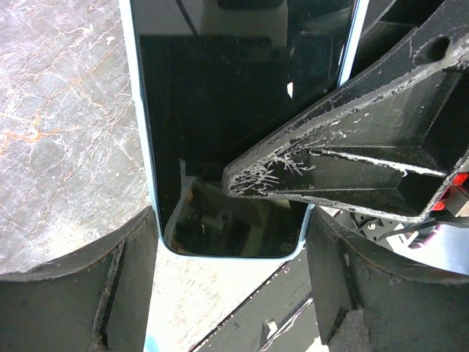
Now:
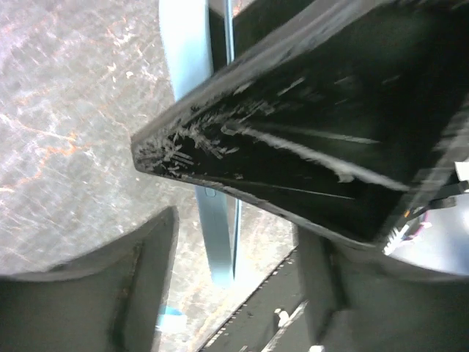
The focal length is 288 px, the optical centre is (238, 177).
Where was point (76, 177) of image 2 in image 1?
[43, 171]
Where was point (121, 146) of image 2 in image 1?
[98, 133]
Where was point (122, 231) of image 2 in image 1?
[98, 235]
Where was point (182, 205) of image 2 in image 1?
hidden
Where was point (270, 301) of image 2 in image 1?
[259, 312]
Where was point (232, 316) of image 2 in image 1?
[218, 327]
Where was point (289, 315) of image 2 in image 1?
[278, 328]
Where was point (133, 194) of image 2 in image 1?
[112, 193]
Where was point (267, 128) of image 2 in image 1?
moved
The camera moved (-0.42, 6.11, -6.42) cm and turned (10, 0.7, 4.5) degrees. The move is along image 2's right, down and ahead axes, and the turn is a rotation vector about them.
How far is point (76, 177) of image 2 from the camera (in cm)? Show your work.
Same point in image 1: (43, 171)
Lens distortion: small
Without the rotation = (43, 171) rotated by (-10, -0.7, -4.5) degrees = (37, 238)
Parallax in y = 238 - 177 = 61 px
Pixels from centre = 238 - 177 = 61 px
Depth = (focal length · move down - pixels from centre · move ahead) / parallax = (288 · 6.11 - 61 · (-6.42)) / 61 = (1759.68 - (-391.62)) / 61 = 2151.3 / 61 = 35.3 cm
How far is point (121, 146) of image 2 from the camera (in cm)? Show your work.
Same point in image 1: (98, 133)
Lens distortion: small
Without the rotation = (98, 133) rotated by (-10, -0.7, -4.5) degrees = (94, 195)
Parallax in y = 195 - 146 = 49 px
Pixels from centre = 195 - 177 = 18 px
Depth = (focal length · move down - pixels from centre · move ahead) / parallax = (288 · 6.11 - 18 · (-6.42)) / 49 = (1759.68 - (-115.56)) / 49 = 1875.24 / 49 = 38.3 cm
